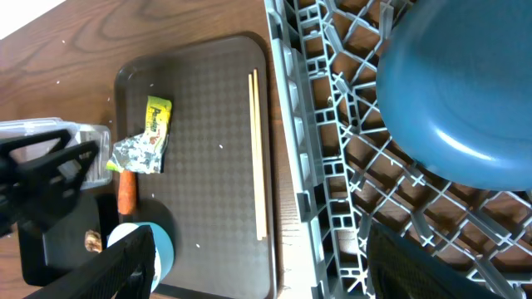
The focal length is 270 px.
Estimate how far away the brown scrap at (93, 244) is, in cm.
50.3
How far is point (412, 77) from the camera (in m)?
0.22
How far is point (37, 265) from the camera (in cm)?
60.0
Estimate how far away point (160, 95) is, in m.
0.46
